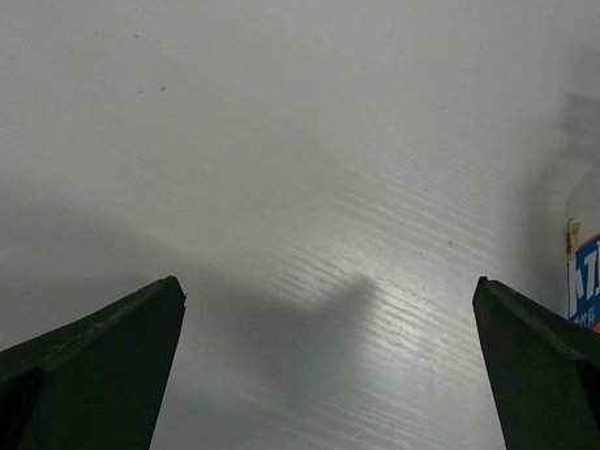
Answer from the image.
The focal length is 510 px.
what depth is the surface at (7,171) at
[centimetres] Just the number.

17.7

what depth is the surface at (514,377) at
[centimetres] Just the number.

11.1

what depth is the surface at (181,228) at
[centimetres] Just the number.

18.4

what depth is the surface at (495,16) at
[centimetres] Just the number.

21.9

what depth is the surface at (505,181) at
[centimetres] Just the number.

21.0

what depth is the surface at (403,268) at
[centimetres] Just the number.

19.7

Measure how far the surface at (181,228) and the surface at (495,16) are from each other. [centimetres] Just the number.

16.2

